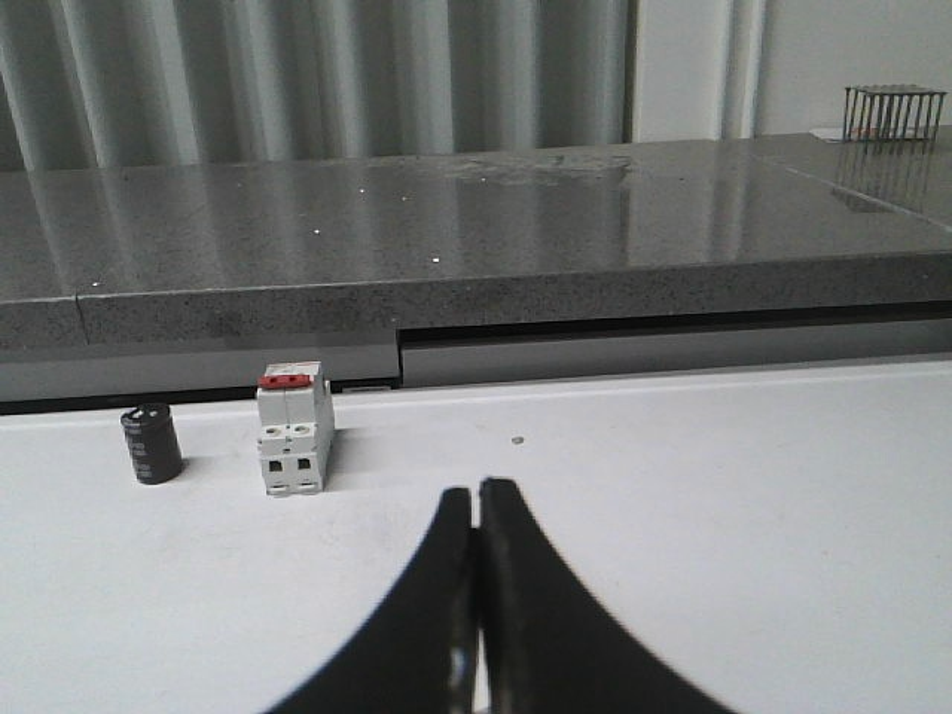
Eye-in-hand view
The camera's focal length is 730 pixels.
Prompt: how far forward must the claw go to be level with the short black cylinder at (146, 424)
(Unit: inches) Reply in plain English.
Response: The axial distance from the jaws to the short black cylinder at (146, 424) is 12.6 inches.

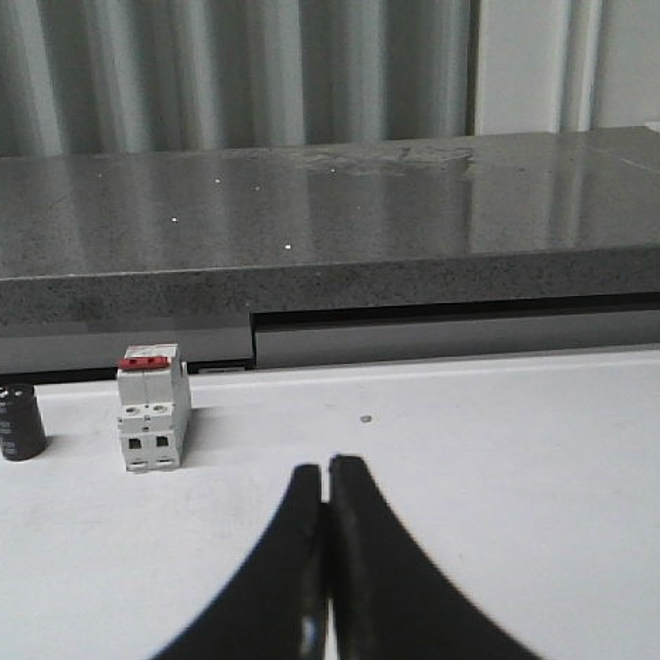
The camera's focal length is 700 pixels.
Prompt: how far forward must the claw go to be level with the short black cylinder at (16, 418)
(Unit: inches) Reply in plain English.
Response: The axial distance from the jaws to the short black cylinder at (16, 418) is 12.6 inches.

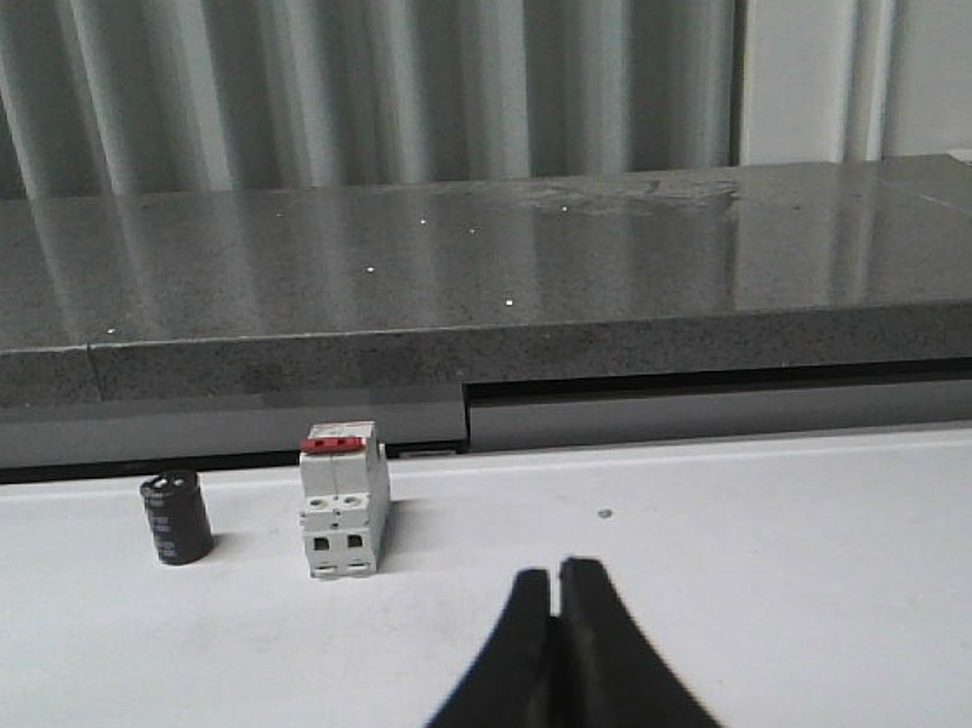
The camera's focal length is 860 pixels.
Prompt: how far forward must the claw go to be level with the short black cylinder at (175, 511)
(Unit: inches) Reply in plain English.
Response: The axial distance from the jaws to the short black cylinder at (175, 511) is 12.6 inches.

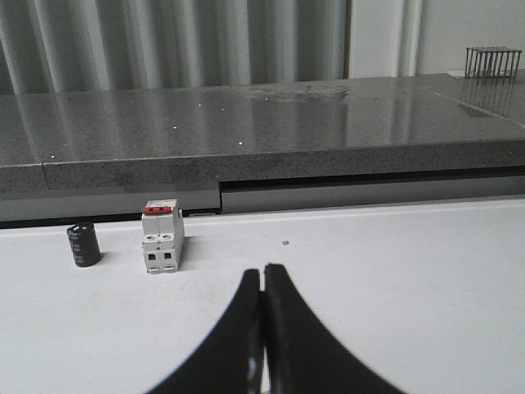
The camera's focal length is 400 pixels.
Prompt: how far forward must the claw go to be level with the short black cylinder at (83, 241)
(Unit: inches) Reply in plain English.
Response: The axial distance from the jaws to the short black cylinder at (83, 241) is 12.6 inches.

